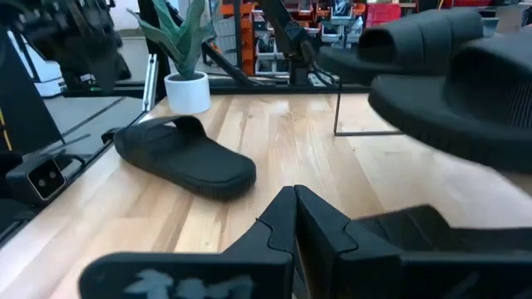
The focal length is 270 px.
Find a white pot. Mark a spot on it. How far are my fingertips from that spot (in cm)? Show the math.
Where the fingertips would meet: at (293, 195), depth: about 10.9 cm
White pot: at (187, 91), depth: about 56.6 cm
Ahead = object depth - fingertip depth = 56.6 - 10.9 = 45.7 cm
Right of the fingertips: about -17.9 cm
Down from the fingertips: about -14.1 cm
Total distance = sqrt(ahead^2 + right^2 + down^2) = sqrt(45.7^2 + (-17.9)^2 + (-14.1)^2) = 51.1 cm
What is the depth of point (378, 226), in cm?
22.7
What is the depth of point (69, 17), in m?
0.329
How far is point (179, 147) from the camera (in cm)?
40.6
